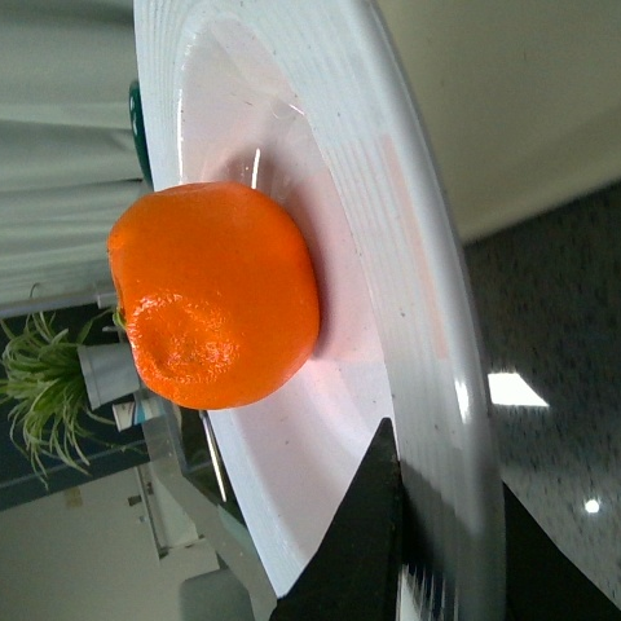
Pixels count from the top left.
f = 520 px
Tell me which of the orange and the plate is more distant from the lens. The orange
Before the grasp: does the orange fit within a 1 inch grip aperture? No
